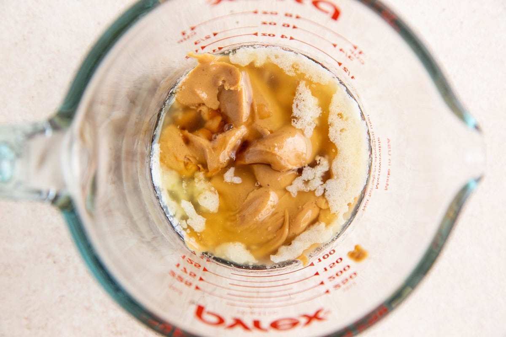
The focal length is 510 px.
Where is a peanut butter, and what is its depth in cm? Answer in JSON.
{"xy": [259, 154], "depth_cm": 15.4}
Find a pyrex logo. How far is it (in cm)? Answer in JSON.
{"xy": [256, 322], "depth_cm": 14.8}
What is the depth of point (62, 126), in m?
0.12
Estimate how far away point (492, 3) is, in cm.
17.8
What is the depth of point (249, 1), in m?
0.15
